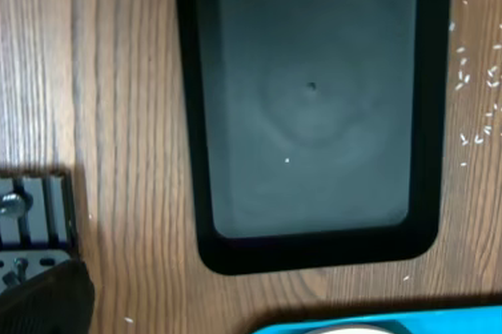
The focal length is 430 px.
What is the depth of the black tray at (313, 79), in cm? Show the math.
Physical size ≈ 20.5 cm
Edges: (185, 83), (445, 83)
Size in pixels = 445 - 185 = 260 px
Depth = focal length * physical size / size in pixels = 430 * 20.5 / 260 = 33.9 cm
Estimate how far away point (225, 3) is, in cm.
31.6
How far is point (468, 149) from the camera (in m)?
0.370
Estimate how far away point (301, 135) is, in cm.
34.7
